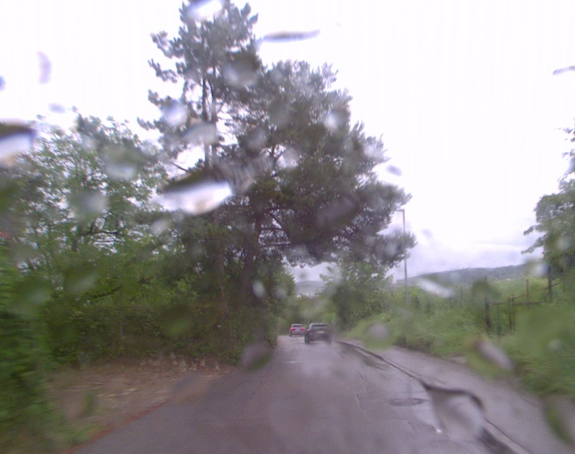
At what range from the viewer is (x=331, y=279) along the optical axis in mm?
45568

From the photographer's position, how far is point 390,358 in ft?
55.5

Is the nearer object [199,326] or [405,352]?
[199,326]

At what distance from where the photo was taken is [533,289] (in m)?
16.5

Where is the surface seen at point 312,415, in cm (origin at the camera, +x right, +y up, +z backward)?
(40, -283, -710)

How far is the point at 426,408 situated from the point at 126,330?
427 inches

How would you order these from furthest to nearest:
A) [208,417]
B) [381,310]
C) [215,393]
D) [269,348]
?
[381,310], [269,348], [215,393], [208,417]

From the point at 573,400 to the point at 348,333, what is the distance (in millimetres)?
33916

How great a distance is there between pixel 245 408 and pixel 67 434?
3.17 metres

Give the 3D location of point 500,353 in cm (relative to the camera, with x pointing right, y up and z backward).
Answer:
(448, -256, -951)

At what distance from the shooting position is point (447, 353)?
15.6 m

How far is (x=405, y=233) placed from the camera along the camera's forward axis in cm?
1859

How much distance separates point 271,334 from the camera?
24.0 metres

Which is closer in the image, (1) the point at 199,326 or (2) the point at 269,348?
(1) the point at 199,326

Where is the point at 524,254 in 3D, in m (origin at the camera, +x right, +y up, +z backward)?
(8.20, -0.88, -16.12)

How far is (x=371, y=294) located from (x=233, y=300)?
23675 millimetres

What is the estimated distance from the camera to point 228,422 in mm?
6832

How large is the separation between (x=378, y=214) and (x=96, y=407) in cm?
1163

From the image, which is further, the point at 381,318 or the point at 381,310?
the point at 381,310

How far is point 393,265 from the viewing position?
18.2m

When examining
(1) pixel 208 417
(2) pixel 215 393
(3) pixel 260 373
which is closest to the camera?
(1) pixel 208 417

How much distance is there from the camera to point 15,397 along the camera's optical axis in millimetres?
5336

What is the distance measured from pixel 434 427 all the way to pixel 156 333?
1094 cm
